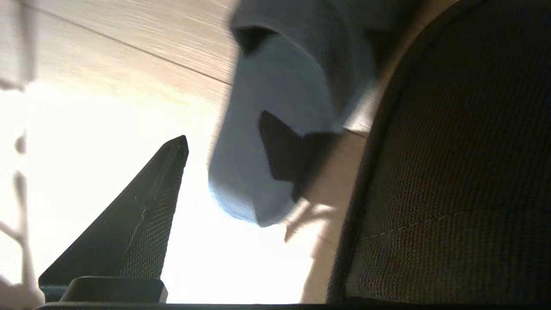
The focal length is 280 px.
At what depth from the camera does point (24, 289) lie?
38.1cm

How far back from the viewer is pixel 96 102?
0.266 meters

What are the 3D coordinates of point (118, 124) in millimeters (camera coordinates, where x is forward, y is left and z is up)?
(262, 149, 30)

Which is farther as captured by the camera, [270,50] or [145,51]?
[145,51]

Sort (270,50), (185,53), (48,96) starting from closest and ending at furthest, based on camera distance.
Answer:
1. (270,50)
2. (185,53)
3. (48,96)

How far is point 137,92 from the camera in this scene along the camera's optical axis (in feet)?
0.811

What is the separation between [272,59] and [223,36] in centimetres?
5.5

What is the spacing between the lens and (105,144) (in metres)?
0.273

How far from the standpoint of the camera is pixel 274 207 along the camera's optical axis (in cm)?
20.8

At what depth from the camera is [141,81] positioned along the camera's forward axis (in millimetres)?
243

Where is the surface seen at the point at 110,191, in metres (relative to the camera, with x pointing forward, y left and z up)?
(0.283, 0.169, -0.036)

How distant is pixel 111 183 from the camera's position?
0.280 m

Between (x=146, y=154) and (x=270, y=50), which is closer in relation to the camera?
(x=270, y=50)

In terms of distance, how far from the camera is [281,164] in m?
0.195

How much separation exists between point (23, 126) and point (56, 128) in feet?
0.179

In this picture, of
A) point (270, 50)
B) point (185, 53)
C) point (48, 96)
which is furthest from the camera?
point (48, 96)

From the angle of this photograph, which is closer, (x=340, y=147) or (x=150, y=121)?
(x=340, y=147)

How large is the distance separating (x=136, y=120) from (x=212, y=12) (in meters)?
0.120

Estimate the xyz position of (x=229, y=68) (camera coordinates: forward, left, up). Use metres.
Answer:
(0.211, 0.035, 0.067)

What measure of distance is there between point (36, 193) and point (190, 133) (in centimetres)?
24.2

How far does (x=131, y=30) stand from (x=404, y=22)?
21.6 centimetres

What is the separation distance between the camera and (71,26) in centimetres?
25.8

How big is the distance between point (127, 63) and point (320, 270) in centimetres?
24.2
